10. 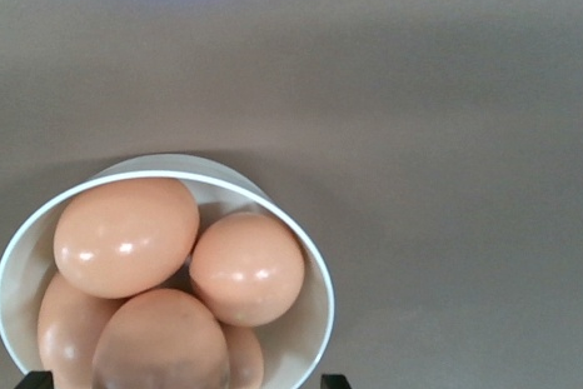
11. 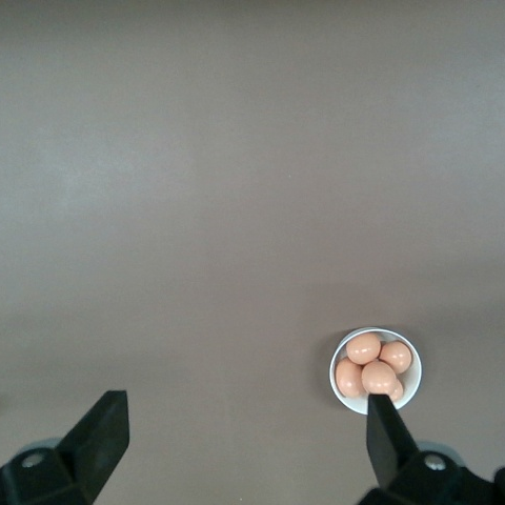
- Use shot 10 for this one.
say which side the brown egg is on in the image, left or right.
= left
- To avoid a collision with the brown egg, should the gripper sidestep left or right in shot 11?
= left
